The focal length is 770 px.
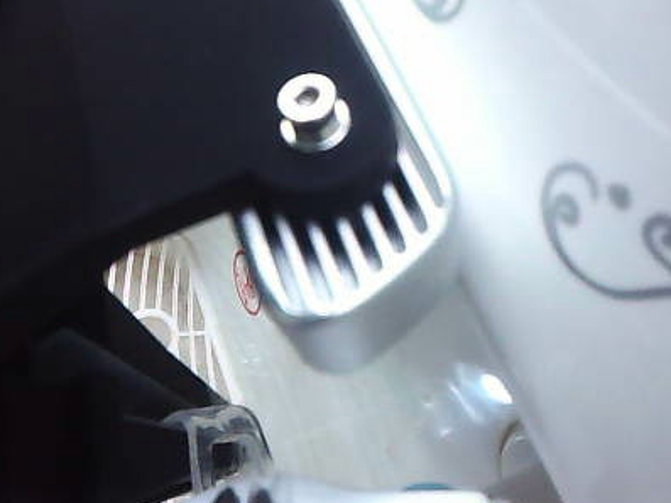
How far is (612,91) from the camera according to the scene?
8.2 cm

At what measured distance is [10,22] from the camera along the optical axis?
96mm

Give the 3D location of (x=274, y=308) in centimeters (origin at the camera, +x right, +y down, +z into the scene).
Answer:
(-0.6, 0.6, 7.8)

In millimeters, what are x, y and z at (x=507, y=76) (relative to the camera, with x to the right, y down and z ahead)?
(21, -22, 95)

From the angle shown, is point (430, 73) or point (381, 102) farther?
point (430, 73)

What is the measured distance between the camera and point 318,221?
79mm

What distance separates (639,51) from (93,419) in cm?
9.4

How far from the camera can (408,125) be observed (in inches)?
3.09

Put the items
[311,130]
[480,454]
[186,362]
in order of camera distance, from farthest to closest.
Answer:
[186,362]
[480,454]
[311,130]

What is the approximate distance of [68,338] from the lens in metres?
0.132

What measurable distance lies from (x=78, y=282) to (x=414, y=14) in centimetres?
6.0

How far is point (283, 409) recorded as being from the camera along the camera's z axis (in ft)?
1.012

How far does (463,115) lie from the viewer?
0.103 metres

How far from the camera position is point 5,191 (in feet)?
0.285

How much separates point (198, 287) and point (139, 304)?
0.028 meters

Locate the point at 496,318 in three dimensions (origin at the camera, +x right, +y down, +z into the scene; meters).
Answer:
(0.022, 0.009, 0.106)

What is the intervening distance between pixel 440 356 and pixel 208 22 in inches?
5.32

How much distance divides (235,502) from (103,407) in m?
0.043

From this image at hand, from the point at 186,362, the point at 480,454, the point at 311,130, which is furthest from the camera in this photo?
the point at 186,362

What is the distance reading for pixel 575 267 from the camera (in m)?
0.092

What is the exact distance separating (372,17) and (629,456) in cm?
7.1

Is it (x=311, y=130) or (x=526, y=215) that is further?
(x=526, y=215)

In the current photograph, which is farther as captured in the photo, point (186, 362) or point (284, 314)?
point (186, 362)
